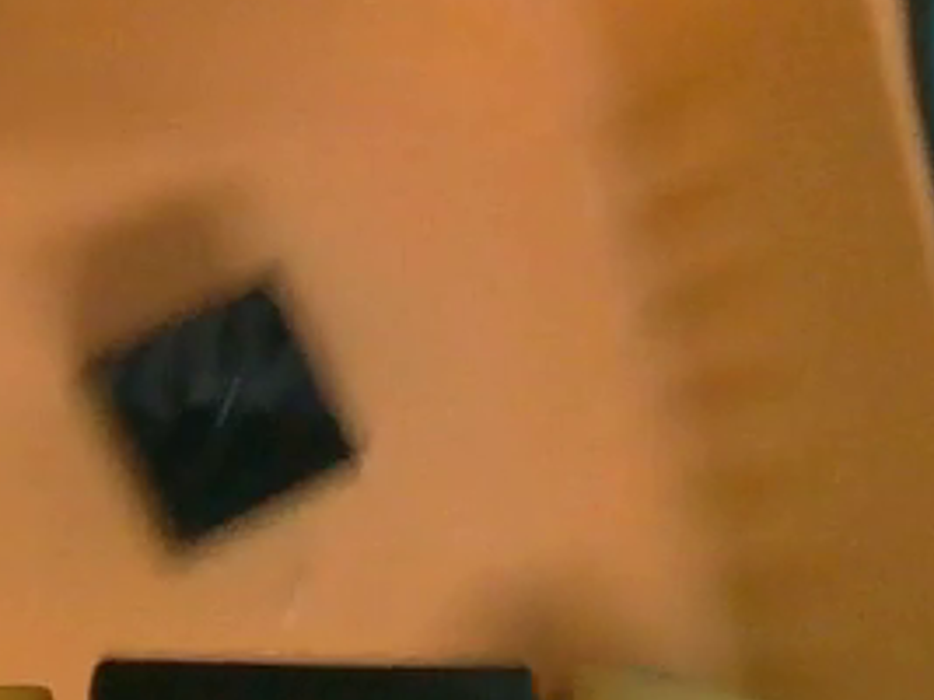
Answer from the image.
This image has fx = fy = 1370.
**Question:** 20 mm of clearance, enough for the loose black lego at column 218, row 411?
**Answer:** No.

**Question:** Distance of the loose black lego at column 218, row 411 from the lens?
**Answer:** 7.7 in.

